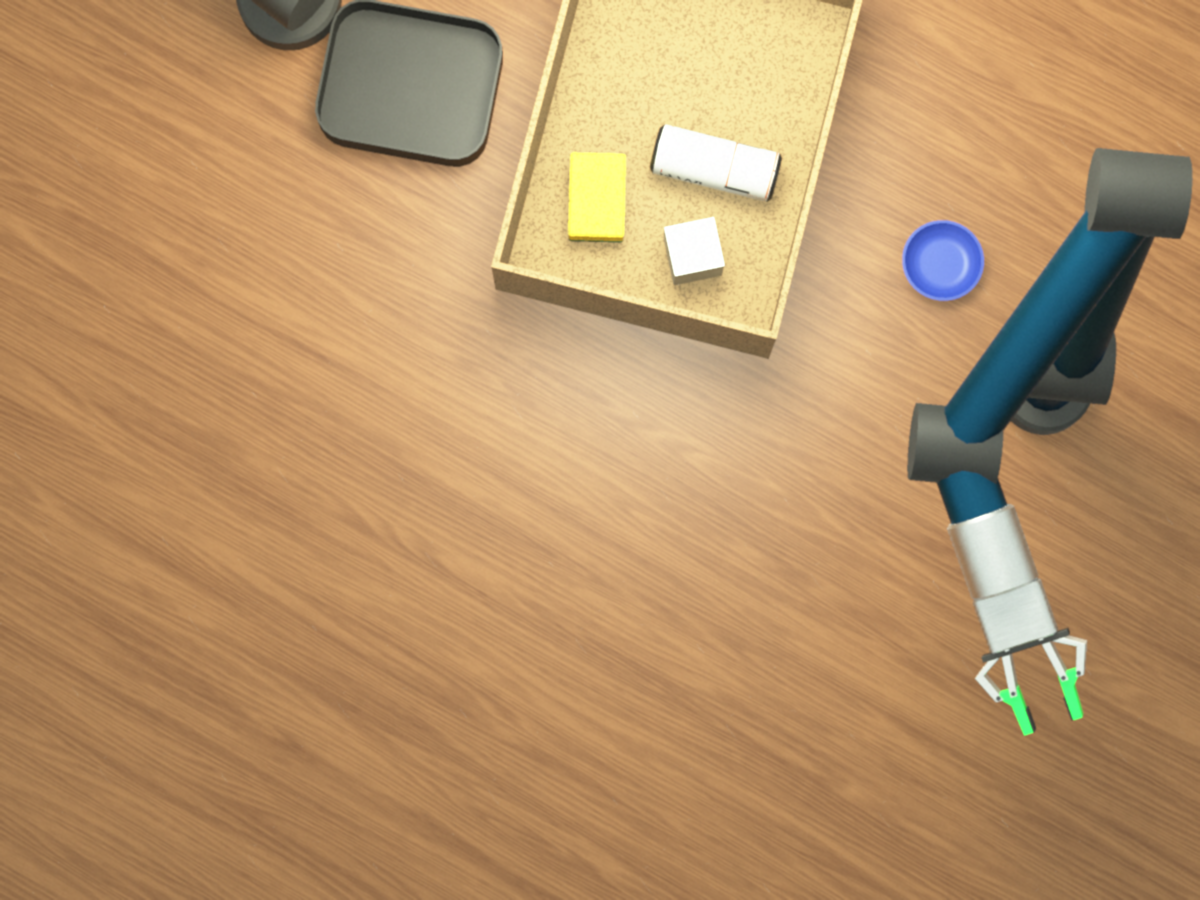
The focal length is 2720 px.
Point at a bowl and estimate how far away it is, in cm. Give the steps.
Location: (943, 260)
Opposite edges: (906, 242), (979, 278)
Span in the image = √((979 - 906)² + (278 - 242)²) = 81 px
Physical span ≈ 8.6 cm
Distance = focal length · physical span / span in the image = 2720 · 8.6 / 81 = 288.8 cm
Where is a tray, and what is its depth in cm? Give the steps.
Location: (409, 82)
Opposite edges: (323, 66), (495, 98)
Span in the image = √((495 - 323)² + (98 - 66)²) = 175 px
Physical span ≈ 18.9 cm
Distance = focal length · physical span / span in the image = 2720 · 18.9 / 175 = 293.8 cm
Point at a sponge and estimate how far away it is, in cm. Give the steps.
Location: (597, 197)
Opposite edges: (595, 241), (598, 153)
Span in the image = √((598 - 595)² + (241 - 153)²) = 88 px
Physical span ≈ 9.5 cm
Distance = focal length · physical span / span in the image = 2720 · 9.5 / 88 = 293.6 cm
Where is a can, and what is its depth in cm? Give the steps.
Location: (715, 163)
Opposite edges: (654, 147), (776, 178)
Span in the image = √((776 - 654)² + (178 - 147)²) = 126 px
Physical span ≈ 13.1 cm
Distance = focal length · physical span / span in the image = 2720 · 13.1 / 126 = 282.8 cm
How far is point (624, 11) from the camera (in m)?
2.94
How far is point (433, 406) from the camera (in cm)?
288.3
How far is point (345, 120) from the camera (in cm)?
292.2
